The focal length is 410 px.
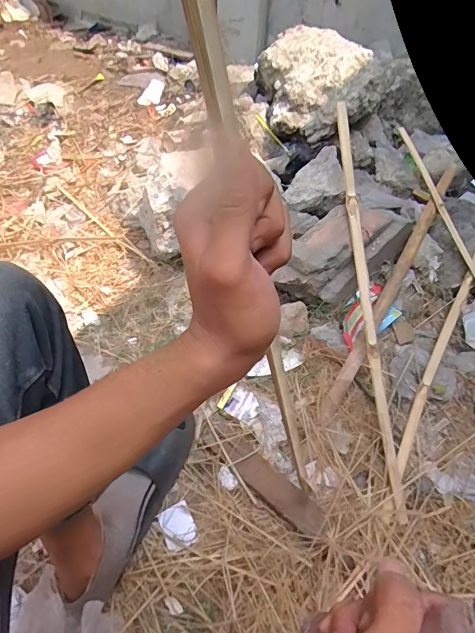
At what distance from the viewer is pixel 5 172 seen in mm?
1194

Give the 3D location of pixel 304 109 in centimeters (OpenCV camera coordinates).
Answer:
(18.1, -55.6, 109.4)

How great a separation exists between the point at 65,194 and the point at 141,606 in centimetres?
98.0

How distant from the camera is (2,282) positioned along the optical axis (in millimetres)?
357

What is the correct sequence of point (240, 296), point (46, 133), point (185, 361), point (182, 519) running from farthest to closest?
point (46, 133) > point (182, 519) > point (185, 361) > point (240, 296)

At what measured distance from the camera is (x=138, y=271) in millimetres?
1018

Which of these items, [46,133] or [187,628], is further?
[46,133]

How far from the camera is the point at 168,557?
0.657 metres

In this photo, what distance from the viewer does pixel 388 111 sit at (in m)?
1.304

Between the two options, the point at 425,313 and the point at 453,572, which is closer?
the point at 453,572

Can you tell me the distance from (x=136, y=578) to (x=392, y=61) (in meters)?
1.477

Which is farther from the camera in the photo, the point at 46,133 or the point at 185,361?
the point at 46,133

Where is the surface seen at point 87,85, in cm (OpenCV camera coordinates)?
(-53.9, -82.6, 146.0)

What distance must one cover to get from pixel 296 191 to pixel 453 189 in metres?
0.452

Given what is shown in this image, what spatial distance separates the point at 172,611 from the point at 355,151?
45.55 inches

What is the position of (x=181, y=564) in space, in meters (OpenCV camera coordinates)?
(-0.089, 0.394, 0.647)

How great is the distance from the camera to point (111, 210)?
1.106 metres

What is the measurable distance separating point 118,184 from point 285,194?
472 millimetres

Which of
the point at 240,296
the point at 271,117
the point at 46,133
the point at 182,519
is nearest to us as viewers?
the point at 240,296

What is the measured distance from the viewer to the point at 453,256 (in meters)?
0.998

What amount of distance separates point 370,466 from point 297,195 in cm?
64.1

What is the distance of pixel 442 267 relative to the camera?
0.981m

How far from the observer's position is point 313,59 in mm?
1101
